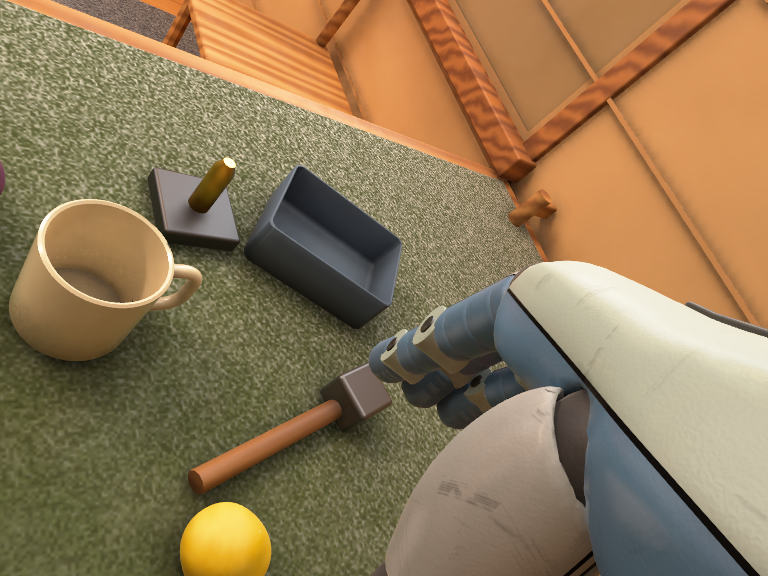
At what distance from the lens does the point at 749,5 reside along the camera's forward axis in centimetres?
93.1

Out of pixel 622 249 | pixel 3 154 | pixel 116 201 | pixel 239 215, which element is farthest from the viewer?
pixel 622 249

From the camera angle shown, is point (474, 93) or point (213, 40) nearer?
point (474, 93)

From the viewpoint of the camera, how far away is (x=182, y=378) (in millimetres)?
483

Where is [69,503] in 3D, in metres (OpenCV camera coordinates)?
(-0.211, 0.144, 0.382)

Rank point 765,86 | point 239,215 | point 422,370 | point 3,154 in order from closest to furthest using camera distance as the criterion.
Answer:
point 422,370 → point 3,154 → point 239,215 → point 765,86

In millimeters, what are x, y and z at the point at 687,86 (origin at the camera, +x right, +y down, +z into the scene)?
(527, -350, 990)

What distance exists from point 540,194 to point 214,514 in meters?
0.849

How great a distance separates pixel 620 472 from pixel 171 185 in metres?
0.565

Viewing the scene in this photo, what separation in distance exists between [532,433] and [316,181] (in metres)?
0.612

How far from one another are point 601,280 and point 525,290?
0.58 inches

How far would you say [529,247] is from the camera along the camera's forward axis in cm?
109.9

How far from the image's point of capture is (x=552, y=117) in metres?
1.175

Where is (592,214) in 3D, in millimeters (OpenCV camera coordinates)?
(401, -141, 1097)

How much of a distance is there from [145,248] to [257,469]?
0.205 m

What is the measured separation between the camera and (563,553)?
7.1 centimetres

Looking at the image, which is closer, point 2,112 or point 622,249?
point 2,112

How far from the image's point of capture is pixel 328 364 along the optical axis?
0.600 m

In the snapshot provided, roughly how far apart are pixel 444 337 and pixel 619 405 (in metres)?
0.077

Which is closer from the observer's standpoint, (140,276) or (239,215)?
(140,276)

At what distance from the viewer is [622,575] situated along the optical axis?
61 mm

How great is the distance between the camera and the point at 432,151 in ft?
3.455

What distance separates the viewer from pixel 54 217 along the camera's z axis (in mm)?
384
